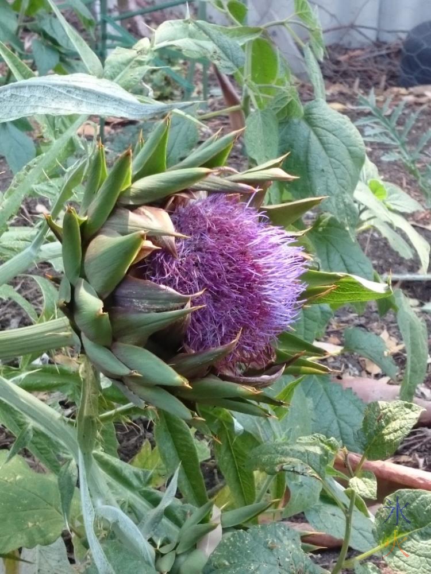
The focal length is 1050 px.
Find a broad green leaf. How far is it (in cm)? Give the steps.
Location: (324, 157)
Endpoints: (306, 105), (350, 227)
Size in the image = sqrt((350 - 306)^2 + (227 - 105)^2) = 130 px
Physical size ≈ 7.1 cm
Depth = focal length * physical size / size in the image = 1050 * 7.1 / 130 = 57.3 cm
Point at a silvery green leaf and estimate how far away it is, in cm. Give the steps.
Location: (387, 426)
Endpoints: (365, 455), (407, 402)
Size in the image = sqrt((407 - 365)^2 + (455 - 402)^2) = 68 px
Physical size ≈ 2.9 cm
Depth = focal length * physical size / size in the image = 1050 * 2.9 / 68 = 44.8 cm
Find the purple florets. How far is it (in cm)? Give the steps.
Location: (233, 277)
Endpoints: (198, 200), (268, 359)
Size in the image = sqrt((268 - 198)^2 + (359 - 200)^2) = 174 px
Physical size ≈ 7.4 cm
Depth = focal length * physical size / size in the image = 1050 * 7.4 / 174 = 44.7 cm
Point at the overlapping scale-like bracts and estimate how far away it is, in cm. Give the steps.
Location: (166, 310)
Endpoints: (141, 143), (194, 414)
Size in the image = sqrt((194 - 141)^2 + (414 - 143)^2) = 276 px
Physical size ≈ 11.3 cm
Depth = focal length * physical size / size in the image = 1050 * 11.3 / 276 = 43.0 cm
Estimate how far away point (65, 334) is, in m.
0.429
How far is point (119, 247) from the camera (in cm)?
41.7
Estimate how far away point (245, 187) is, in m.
0.445
